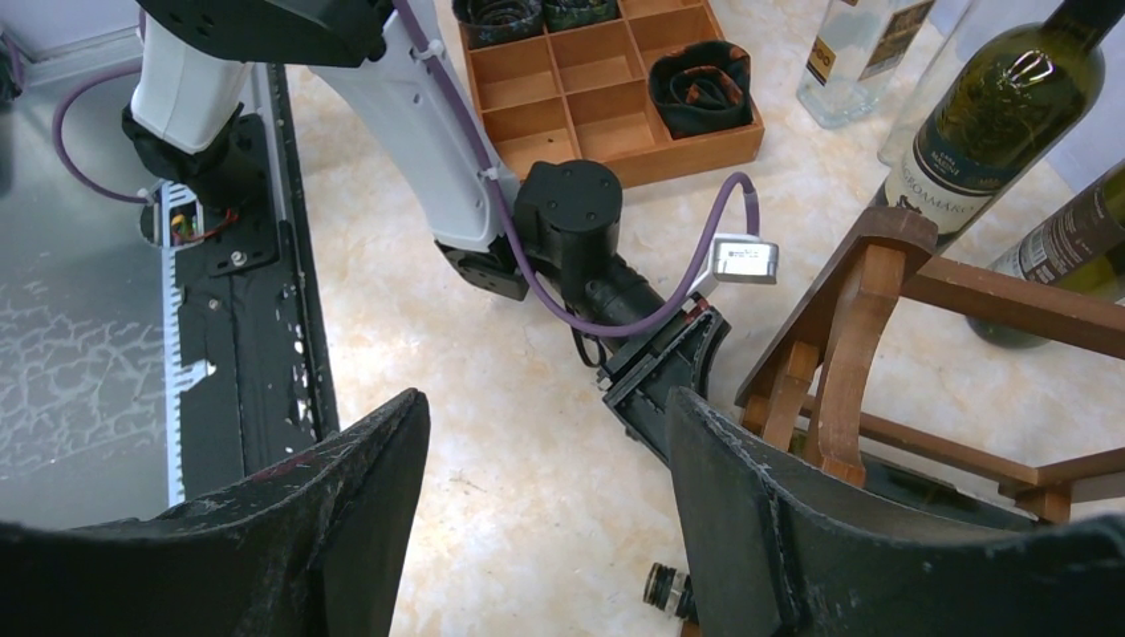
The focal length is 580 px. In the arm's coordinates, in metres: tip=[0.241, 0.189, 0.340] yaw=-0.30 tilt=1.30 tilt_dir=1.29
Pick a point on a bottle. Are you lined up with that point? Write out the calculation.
Bottle: at (1024, 89)
Spot straight below the gripper: (575, 522)
Offset right in the image ~ 0.278 m
Offset up in the image ~ 0.226 m
Image right, in the arm's axes = (cos(yaw), sin(yaw)) = (cos(-0.30), sin(-0.30)) = (0.955, -0.296)
Image up, in the arm's axes = (-sin(yaw), cos(yaw)) = (0.296, 0.955)
Move = offset right * image right + offset up * image up = 0.278 * (0.955, -0.296) + 0.226 * (0.296, 0.955) = (0.332, 0.134) m
Goal = tip + move = (0.241, 0.189) + (0.332, 0.134) = (0.573, 0.323) m
Distance to move = sqrt(0.332**2 + 0.134**2) = 0.358 m
Lined up (within 0.02 m)? 0.358 >= 0.02, so no
